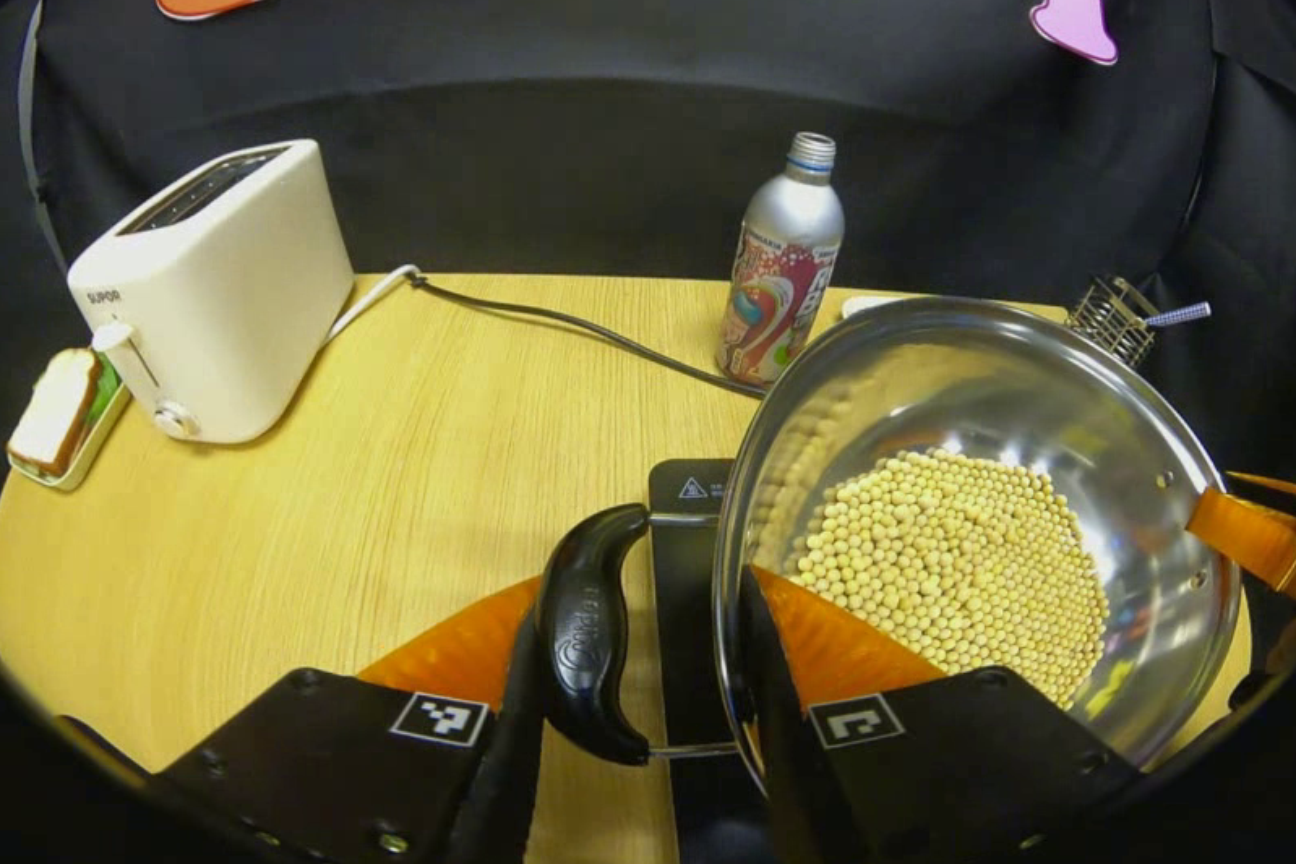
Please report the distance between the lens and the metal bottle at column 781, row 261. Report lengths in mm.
275
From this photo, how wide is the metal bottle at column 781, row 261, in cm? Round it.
6
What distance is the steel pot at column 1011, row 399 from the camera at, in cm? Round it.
21
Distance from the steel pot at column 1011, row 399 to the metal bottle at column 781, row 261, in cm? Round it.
15
